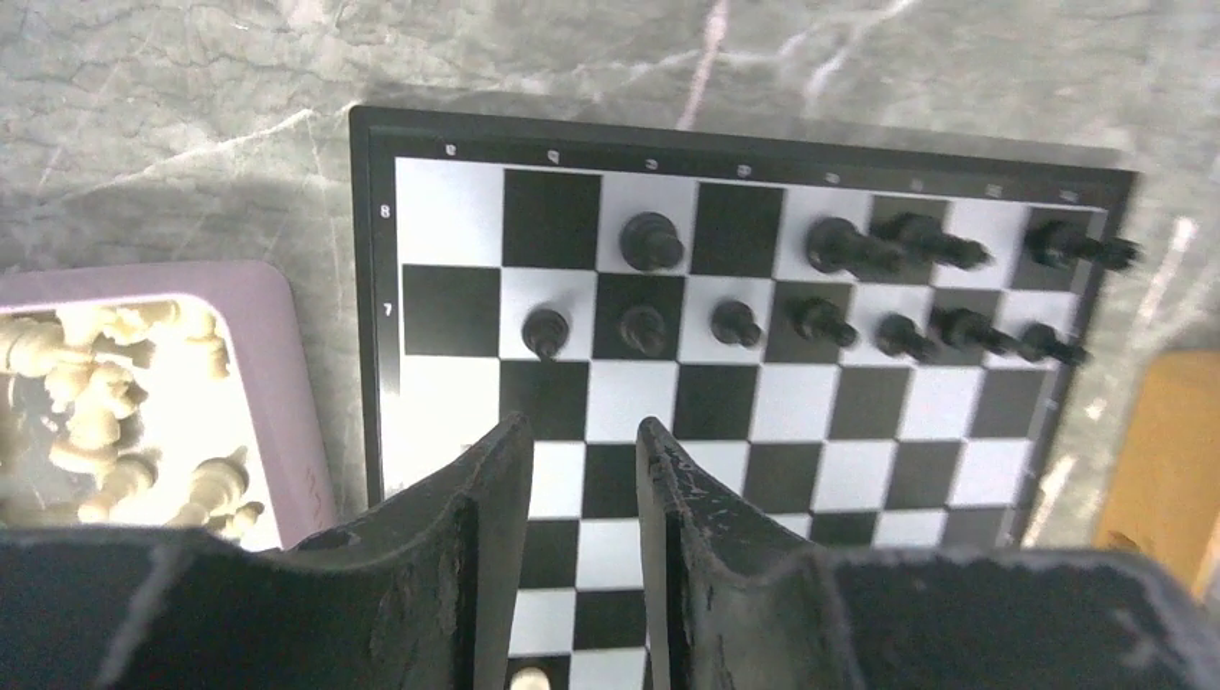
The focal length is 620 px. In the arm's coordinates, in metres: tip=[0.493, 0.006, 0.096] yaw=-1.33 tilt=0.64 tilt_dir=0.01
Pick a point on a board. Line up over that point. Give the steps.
Board: pixel (878, 446)
Where the gripper would land: (559, 347)
Gap right in the image: about 0.128 m
Gap up in the image: about -0.048 m
Image right, in the arm's axes = (cos(yaw), sin(yaw)) = (cos(-1.33), sin(-1.33)) = (0.238, -0.971)
Image up, in the arm's axes = (-sin(yaw), cos(yaw)) = (0.971, 0.238)
Move = gap right * image right + gap up * image up = 0.128 * (0.238, -0.971) + (-0.048) * (0.971, 0.238) = (-0.016, -0.136) m
Target = tip + move = (0.493, 0.006) + (-0.016, -0.136) = (0.477, -0.130) m
Distance to move = sqrt((-0.016)^2 + (-0.136)^2) = 0.137 m
Lined up to begin with (within 0.02 m)? 0.137 >= 0.02, so no
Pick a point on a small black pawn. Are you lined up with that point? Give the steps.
Small black pawn: pixel (899, 341)
Where the gripper would land: (559, 347)
Gap right in the image: about 0.126 m
Gap up in the image: about -0.002 m
Image right, in the arm's axes = (cos(yaw), sin(yaw)) = (cos(-1.33), sin(-1.33)) = (0.238, -0.971)
Image up, in the arm's axes = (-sin(yaw), cos(yaw)) = (0.971, 0.238)
Move = gap right * image right + gap up * image up = 0.126 * (0.238, -0.971) + (-0.002) * (0.971, 0.238) = (0.028, -0.123) m
Target = tip + move = (0.493, 0.006) + (0.028, -0.123) = (0.521, -0.117) m
Distance to move = sqrt(0.028^2 + (-0.123)^2) = 0.126 m
Lined up (within 0.02 m)? 0.126 >= 0.02, so no
